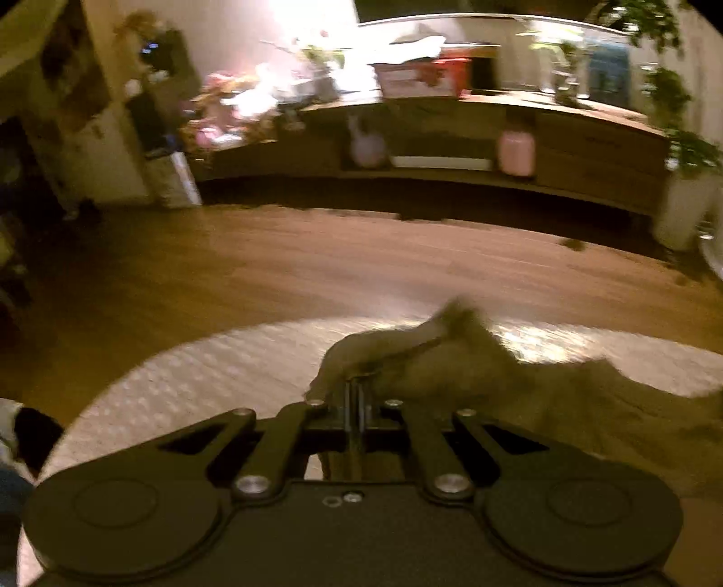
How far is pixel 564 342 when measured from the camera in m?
0.262

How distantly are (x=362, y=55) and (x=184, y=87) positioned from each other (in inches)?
53.70

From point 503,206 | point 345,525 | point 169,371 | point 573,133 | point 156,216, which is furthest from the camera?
point 156,216

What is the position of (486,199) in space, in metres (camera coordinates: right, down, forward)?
(0.539, -0.475, 1.309)

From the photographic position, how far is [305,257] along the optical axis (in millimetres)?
1277

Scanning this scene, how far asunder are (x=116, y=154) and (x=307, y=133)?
1.884 metres

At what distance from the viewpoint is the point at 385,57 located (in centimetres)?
95.2

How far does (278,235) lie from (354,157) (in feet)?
1.568

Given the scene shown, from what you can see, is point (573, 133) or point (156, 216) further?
point (156, 216)

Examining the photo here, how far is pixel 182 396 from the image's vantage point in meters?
0.308

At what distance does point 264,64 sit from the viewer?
146.8 cm

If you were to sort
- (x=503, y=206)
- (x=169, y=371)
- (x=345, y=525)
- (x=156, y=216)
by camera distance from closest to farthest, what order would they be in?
(x=345, y=525)
(x=169, y=371)
(x=503, y=206)
(x=156, y=216)

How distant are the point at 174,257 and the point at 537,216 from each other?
5.605 ft

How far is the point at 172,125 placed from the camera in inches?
64.31

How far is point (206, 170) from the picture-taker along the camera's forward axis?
5.705 feet

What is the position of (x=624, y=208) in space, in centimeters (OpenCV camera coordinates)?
(98.7, -38.3, 92.6)

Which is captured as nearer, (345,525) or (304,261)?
(345,525)

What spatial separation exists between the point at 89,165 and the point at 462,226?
3.284 metres

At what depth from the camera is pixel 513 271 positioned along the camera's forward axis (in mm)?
1012

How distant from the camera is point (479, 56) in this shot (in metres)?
0.910

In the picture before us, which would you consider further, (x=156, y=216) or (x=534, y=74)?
(x=156, y=216)

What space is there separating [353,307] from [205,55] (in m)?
1.932

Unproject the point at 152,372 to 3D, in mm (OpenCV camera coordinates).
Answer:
(-246, 73, 340)
